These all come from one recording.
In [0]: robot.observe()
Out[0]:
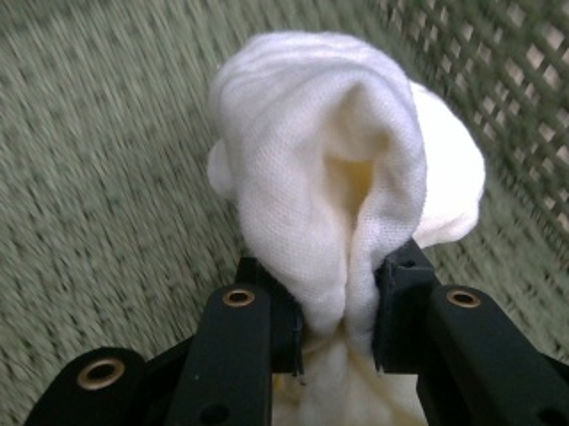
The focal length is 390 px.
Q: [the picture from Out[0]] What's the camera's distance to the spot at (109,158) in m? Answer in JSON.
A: {"answer_m": 0.181}
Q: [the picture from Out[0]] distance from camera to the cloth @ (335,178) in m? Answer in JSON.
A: {"answer_m": 0.078}
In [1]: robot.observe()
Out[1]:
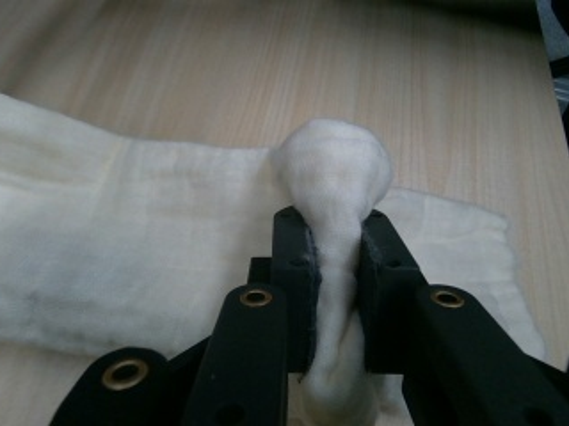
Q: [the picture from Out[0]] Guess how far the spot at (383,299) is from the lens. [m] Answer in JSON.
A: {"answer_m": 0.079}
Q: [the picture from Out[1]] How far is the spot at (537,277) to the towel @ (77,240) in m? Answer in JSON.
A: {"answer_m": 0.167}
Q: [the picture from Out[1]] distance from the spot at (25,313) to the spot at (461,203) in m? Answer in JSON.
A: {"answer_m": 0.148}
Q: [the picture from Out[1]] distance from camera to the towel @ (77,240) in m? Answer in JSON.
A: {"answer_m": 0.117}
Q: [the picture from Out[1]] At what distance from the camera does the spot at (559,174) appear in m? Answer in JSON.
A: {"answer_m": 0.174}
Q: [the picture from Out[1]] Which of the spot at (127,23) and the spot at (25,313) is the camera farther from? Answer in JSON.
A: {"answer": "spot at (127,23)"}
